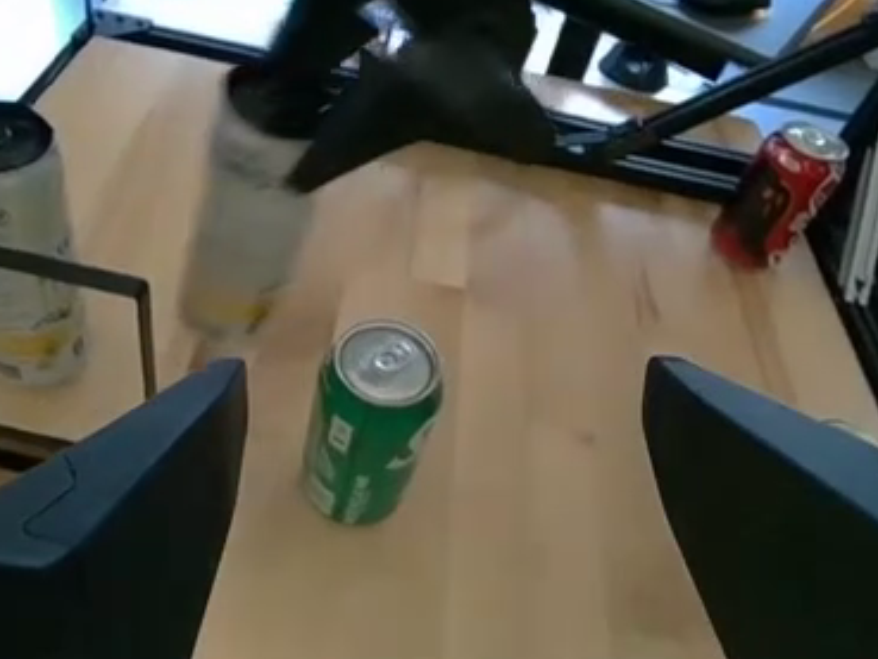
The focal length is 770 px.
If the robot must leave behind whichever item appears nearer the top of the photo, which of the green can at (377, 422) or the white can at (5, 241) does it take?
Answer: the green can
Swiping the white can at (5, 241) toward the gripper: right or left, from the camera's view?
Answer: right
If something were placed exactly halfway between the green can at (377, 422) and the white can at (5, 241), would it appear to the right of the green can at (377, 422)?
Answer: no
